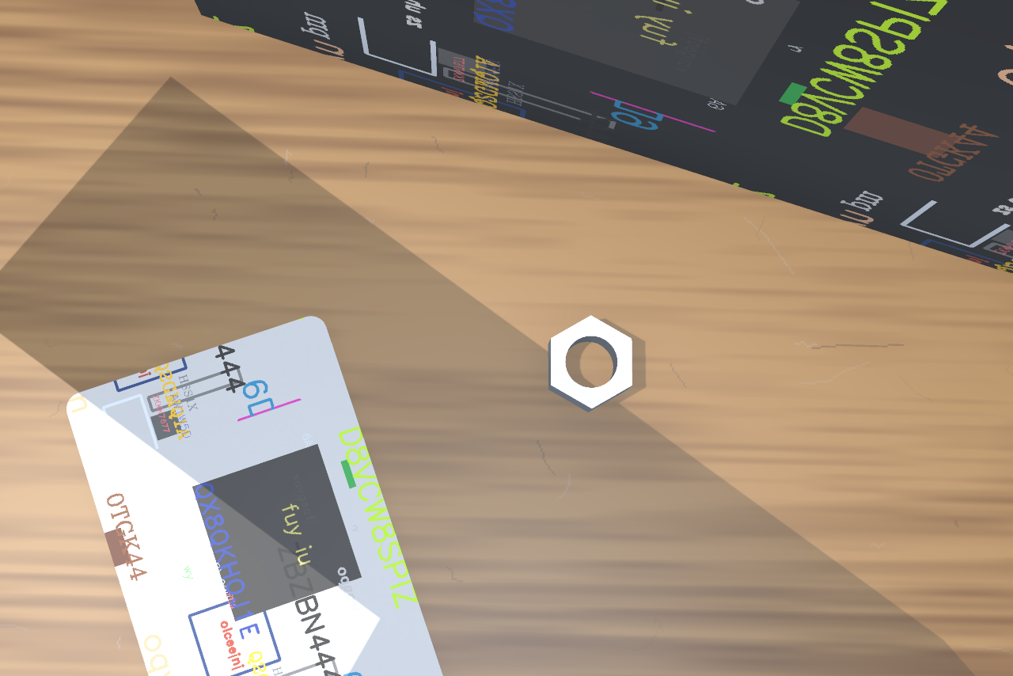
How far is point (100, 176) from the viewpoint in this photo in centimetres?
31.6

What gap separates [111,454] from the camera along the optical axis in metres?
0.308

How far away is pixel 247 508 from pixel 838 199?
0.132 m

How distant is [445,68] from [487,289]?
0.045 meters

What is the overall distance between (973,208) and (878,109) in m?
0.044

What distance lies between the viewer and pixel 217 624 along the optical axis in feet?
0.996

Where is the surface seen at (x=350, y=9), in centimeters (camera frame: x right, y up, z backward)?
(-2.9, 6.1, -28.7)

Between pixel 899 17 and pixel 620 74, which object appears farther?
pixel 620 74

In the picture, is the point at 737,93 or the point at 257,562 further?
the point at 257,562

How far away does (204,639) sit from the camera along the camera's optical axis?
30.3 centimetres

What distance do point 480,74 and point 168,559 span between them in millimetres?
113

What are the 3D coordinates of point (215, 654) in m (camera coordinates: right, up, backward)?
(-0.057, -0.062, -0.303)

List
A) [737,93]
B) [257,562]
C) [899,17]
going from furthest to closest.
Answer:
[257,562]
[737,93]
[899,17]

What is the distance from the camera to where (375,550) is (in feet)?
1.006

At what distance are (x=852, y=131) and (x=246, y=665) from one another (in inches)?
6.01

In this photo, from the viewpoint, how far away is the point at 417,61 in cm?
30.5

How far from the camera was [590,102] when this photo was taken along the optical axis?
0.296 m

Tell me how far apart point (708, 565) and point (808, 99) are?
0.327 feet

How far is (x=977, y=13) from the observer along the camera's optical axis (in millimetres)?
207

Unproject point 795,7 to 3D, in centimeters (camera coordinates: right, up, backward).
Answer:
(4.2, 4.8, -22.3)

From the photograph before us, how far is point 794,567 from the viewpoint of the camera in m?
0.310

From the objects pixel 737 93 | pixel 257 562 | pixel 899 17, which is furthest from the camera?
pixel 257 562
